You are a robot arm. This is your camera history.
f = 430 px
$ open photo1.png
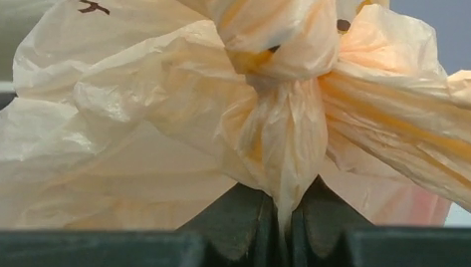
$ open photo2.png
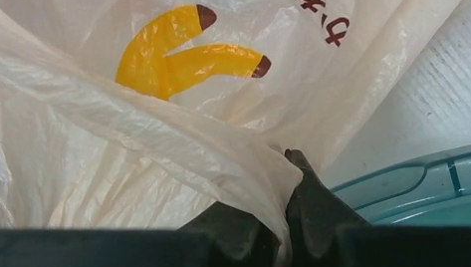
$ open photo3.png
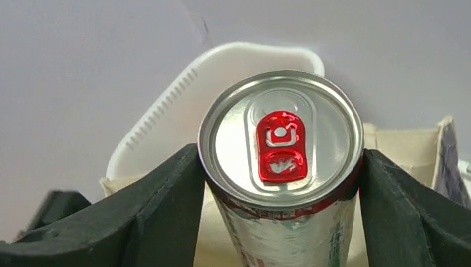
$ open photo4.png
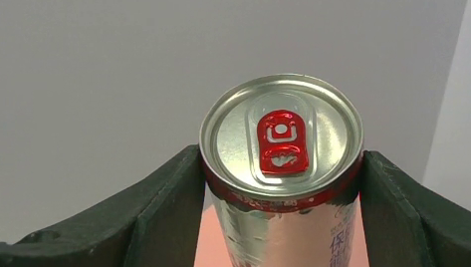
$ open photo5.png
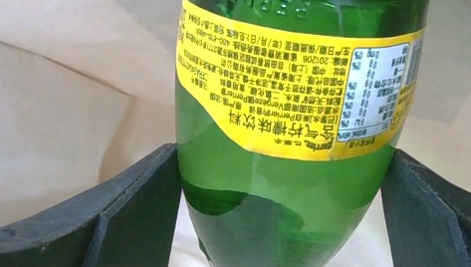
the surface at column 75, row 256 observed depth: 7.9 cm
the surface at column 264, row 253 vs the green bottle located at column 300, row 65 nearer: the green bottle located at column 300, row 65
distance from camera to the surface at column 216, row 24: 9.3 cm
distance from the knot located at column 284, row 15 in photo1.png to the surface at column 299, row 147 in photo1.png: 2.9 cm
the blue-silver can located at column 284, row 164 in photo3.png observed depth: 12.5 cm
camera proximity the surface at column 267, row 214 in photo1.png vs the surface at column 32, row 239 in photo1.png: the surface at column 32, row 239 in photo1.png
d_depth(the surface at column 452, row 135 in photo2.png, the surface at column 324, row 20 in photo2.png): 4.3 cm
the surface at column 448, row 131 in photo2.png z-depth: 24.4 cm
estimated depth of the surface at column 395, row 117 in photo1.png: 10.8 cm
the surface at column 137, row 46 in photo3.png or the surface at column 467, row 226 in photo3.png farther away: the surface at column 137, row 46 in photo3.png
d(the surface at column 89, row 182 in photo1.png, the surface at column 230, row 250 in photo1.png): 11.4 cm
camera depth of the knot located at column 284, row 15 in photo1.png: 8.8 cm
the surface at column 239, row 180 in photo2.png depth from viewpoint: 10.5 cm
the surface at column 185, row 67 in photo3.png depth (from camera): 88.6 cm
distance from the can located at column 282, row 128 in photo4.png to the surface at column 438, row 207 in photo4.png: 5.5 cm
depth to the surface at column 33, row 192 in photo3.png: 76.1 cm
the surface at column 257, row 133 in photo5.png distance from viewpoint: 10.0 cm
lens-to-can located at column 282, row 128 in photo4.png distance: 13.1 cm
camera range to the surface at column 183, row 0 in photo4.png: 38.5 cm
